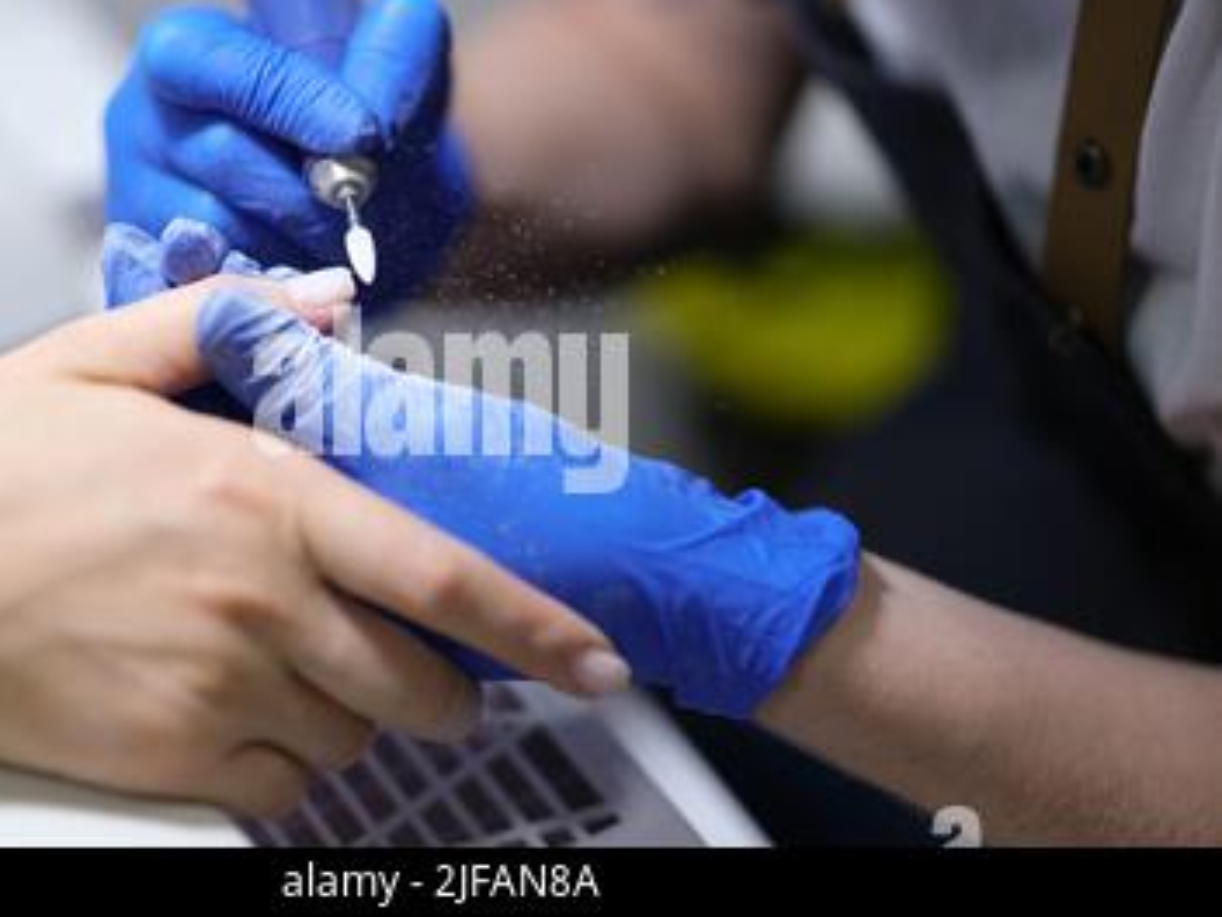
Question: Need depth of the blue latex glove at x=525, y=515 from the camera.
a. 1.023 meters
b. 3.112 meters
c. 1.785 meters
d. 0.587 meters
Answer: d

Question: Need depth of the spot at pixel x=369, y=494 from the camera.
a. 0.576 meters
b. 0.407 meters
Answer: a

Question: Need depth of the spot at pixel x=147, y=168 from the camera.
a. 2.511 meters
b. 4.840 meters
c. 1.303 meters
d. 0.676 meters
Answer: d

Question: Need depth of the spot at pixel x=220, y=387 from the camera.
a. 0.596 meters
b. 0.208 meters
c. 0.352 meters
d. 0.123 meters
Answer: a

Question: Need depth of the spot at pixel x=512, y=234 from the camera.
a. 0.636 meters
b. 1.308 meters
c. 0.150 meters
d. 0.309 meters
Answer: a

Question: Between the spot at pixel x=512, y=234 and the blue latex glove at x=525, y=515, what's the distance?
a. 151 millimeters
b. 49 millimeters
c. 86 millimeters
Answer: c

